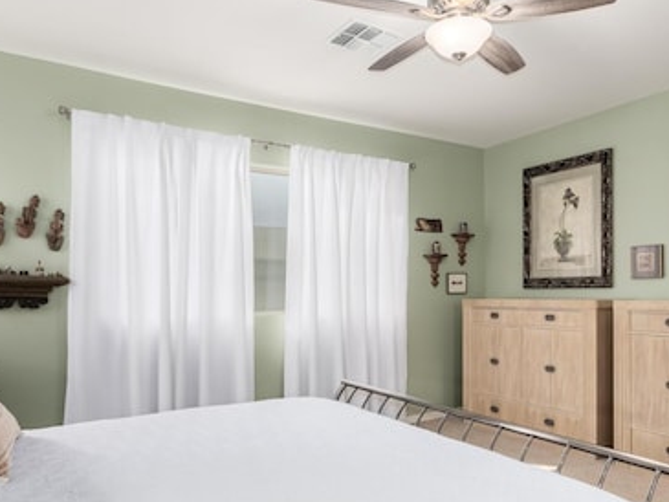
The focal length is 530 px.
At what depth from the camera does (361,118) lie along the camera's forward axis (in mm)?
4304

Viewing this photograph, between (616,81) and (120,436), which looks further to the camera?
(616,81)

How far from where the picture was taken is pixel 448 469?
1.51 metres

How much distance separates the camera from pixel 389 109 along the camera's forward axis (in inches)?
161

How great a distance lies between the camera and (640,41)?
2897mm

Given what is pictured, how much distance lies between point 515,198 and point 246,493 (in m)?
4.00

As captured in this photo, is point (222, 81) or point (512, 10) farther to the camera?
point (222, 81)

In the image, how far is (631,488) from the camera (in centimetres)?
285

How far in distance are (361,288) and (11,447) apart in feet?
9.14

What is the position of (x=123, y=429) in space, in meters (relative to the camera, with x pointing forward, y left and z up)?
(2.09, 0.81, -0.70)

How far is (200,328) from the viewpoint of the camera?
358 centimetres

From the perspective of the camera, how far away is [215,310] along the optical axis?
12.1 feet

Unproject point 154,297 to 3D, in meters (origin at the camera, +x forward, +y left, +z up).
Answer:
(3.49, 1.13, -0.31)

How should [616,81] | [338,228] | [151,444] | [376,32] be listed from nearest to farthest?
[151,444]
[376,32]
[616,81]
[338,228]

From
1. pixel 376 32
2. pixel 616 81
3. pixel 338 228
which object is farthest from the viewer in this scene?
pixel 338 228

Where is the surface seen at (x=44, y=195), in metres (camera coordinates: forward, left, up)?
(3.37, 1.70, 0.32)

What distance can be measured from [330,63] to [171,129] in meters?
1.15

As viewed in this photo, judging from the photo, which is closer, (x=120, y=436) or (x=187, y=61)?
(x=120, y=436)

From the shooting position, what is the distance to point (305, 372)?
3986 mm

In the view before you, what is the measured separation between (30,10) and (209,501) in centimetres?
265

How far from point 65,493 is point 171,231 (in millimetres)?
2311

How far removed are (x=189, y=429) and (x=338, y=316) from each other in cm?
210

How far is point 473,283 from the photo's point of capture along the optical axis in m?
4.91
